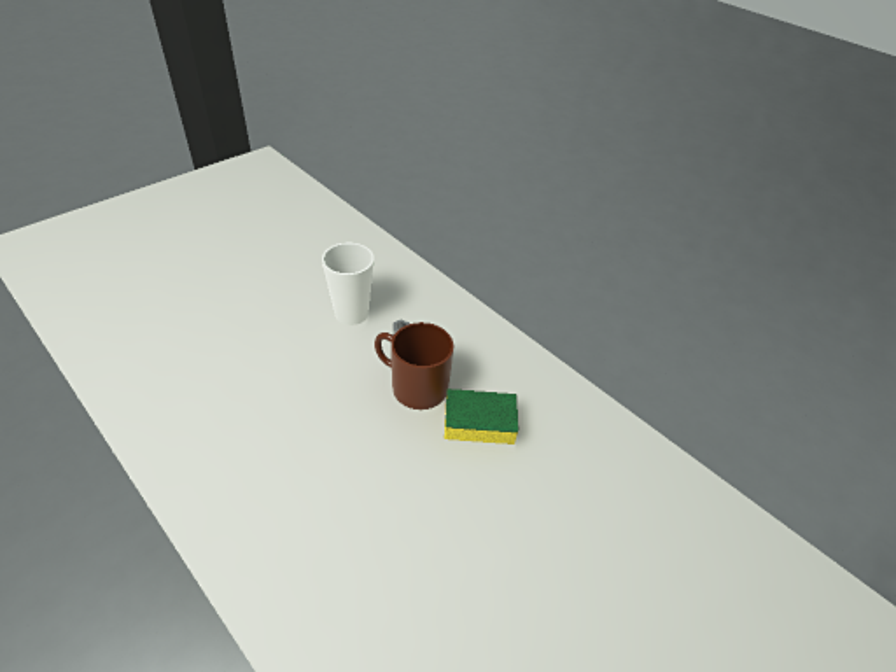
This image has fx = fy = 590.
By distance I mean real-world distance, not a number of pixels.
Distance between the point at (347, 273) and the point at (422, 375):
7 in
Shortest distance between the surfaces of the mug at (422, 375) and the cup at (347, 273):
3 in
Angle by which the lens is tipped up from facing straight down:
44°
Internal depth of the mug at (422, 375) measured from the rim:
3 in
